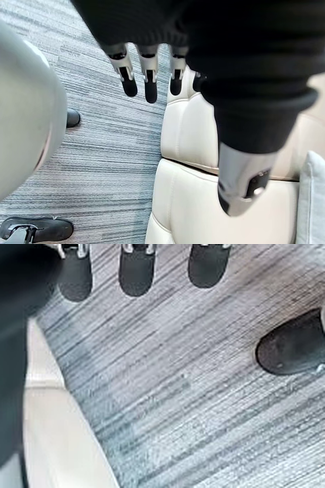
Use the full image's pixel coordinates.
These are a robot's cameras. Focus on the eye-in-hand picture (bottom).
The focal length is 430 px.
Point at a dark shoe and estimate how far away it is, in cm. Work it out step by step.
Position in the image: (295, 344)
Edge pixels: (285, 322), (299, 373)
Size in the image = sqrt((299 - 285)^2 + (373 - 322)^2) = 53 px
Physical size: about 6.5 cm
Distance from the camera = focal length * physical size / size in the image = 430 * 6.5 / 53 = 52.7 cm
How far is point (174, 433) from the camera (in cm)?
61.8
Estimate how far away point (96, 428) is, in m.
0.671
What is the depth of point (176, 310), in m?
0.620
